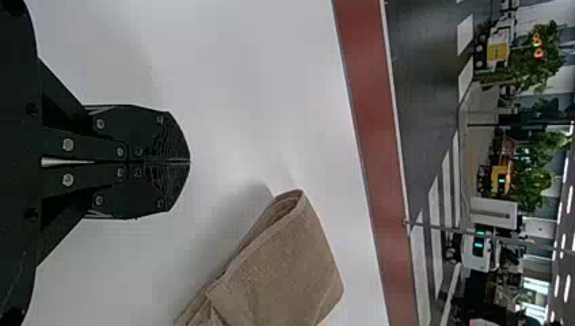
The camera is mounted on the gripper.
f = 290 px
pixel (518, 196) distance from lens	8.8 m
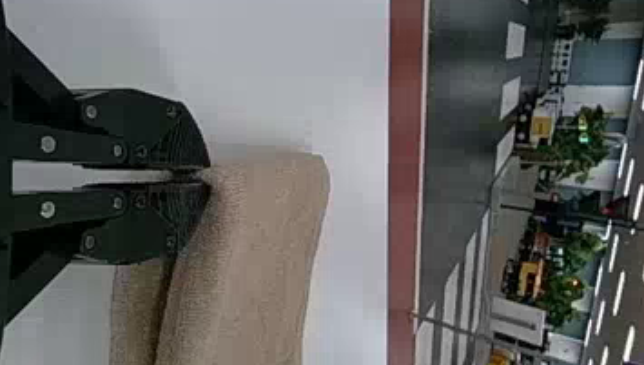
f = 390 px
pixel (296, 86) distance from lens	0.3 m
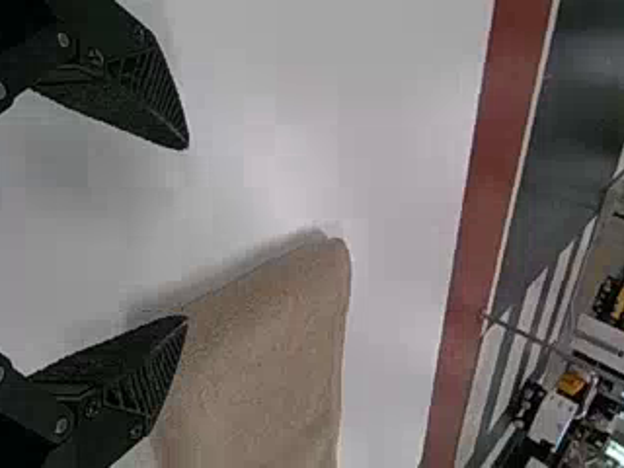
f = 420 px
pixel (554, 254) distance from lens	4.6 m
